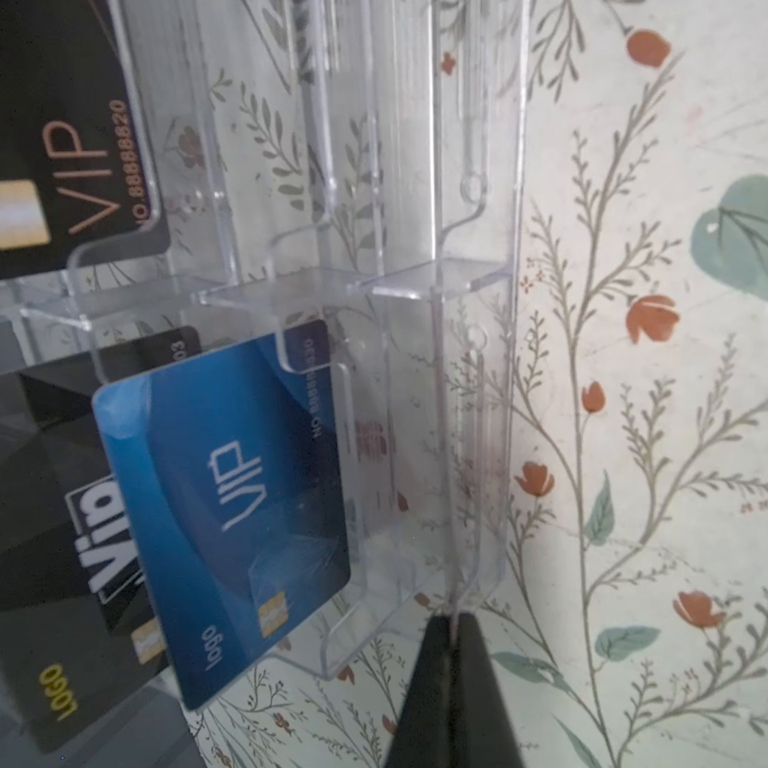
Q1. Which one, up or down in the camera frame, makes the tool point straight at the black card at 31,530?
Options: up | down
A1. up

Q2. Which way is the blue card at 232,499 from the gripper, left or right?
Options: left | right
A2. left

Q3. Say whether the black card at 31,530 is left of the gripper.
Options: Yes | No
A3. Yes

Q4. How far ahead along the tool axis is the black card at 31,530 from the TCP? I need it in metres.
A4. 0.011 m.

